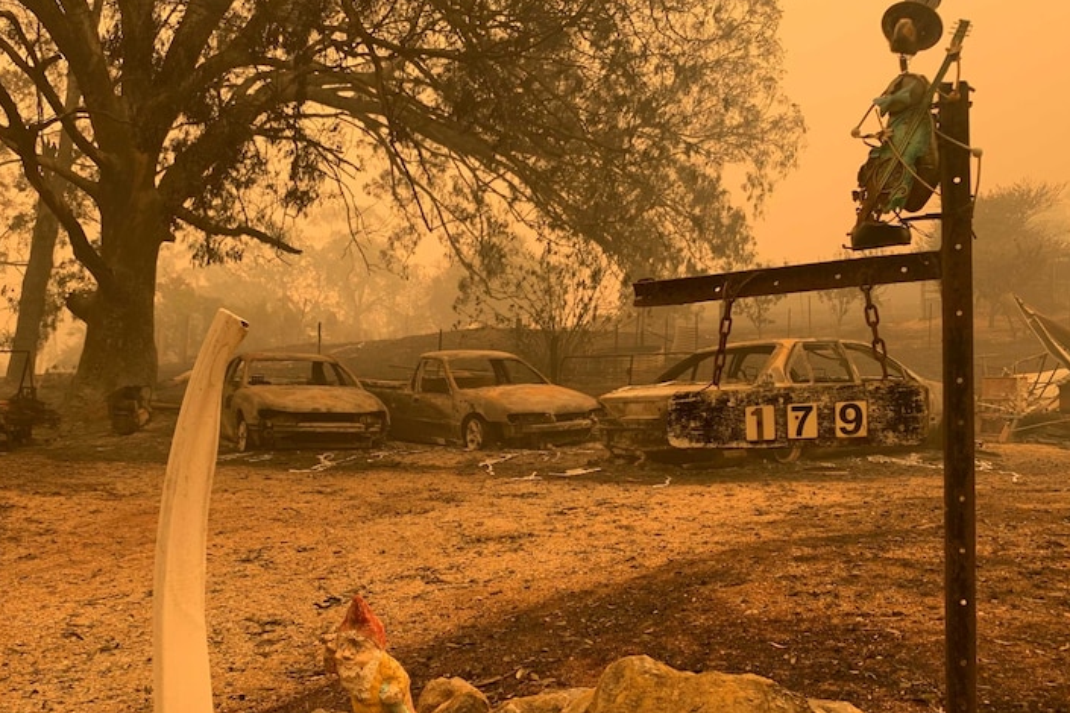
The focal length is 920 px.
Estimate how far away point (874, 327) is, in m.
2.52
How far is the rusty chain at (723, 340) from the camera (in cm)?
264.3
